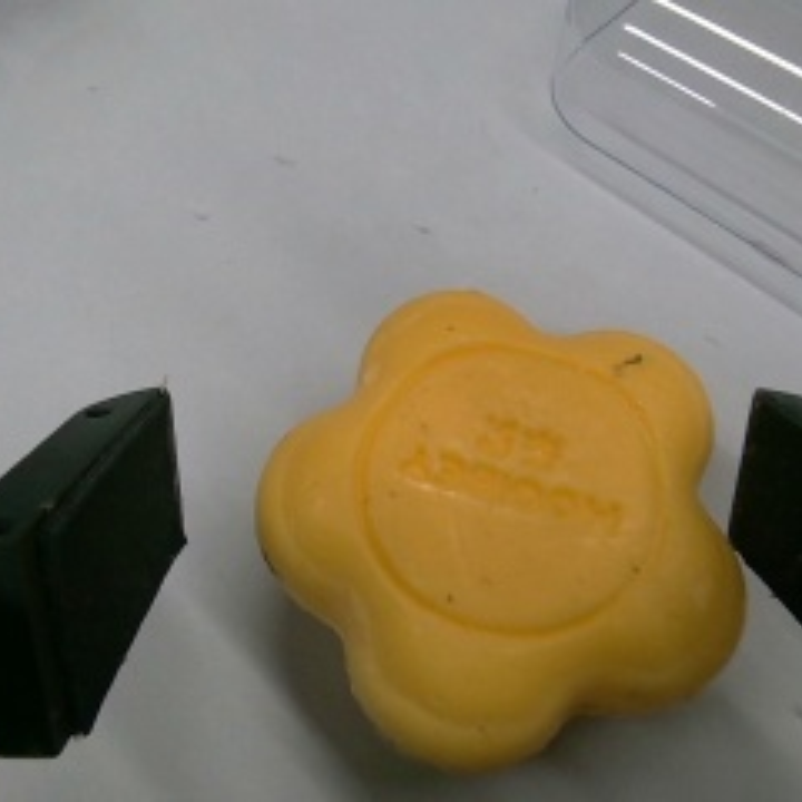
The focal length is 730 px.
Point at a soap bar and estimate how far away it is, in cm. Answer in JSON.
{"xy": [489, 532], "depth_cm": 8.7}
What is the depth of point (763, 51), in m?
0.170
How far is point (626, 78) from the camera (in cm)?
16.8
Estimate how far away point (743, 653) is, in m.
0.113
